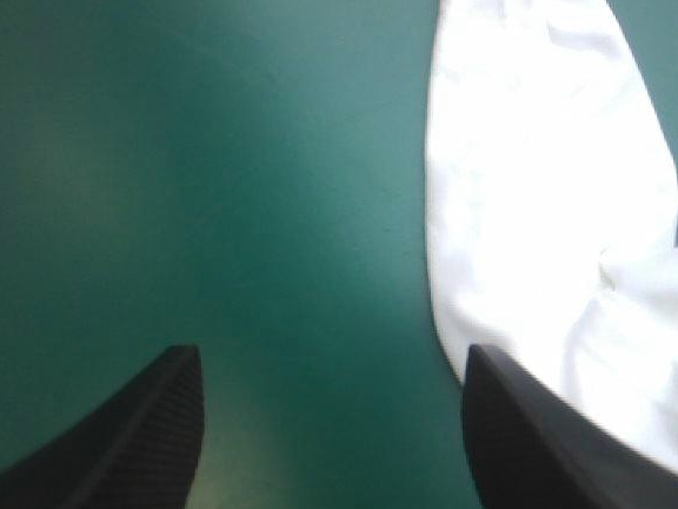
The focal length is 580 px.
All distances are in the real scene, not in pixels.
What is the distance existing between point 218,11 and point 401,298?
0.698 ft

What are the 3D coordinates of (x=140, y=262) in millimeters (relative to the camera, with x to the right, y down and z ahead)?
(-118, 4, 346)

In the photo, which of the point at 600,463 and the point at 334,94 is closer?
the point at 600,463

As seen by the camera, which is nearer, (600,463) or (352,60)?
(600,463)

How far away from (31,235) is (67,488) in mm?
330

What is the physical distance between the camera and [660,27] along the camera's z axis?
323mm

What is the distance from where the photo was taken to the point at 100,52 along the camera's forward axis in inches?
14.51

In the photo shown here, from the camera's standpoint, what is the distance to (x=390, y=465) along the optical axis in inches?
12.37

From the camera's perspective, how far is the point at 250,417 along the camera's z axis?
326 millimetres

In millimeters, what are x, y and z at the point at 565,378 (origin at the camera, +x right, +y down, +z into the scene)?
(117, 64, 307)

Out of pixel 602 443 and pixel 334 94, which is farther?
pixel 334 94

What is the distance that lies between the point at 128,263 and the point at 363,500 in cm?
18.8

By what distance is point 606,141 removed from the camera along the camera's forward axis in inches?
12.57

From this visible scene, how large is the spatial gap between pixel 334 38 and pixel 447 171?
0.108 m

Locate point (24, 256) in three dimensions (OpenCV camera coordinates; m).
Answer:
(-0.192, 0.001, 0.356)

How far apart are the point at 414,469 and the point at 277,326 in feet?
0.345

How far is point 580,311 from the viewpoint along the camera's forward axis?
31.0 cm

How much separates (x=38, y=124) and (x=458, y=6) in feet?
0.884

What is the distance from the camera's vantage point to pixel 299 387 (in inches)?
12.80

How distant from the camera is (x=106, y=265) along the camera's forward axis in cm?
34.8

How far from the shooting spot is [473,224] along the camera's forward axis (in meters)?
0.322
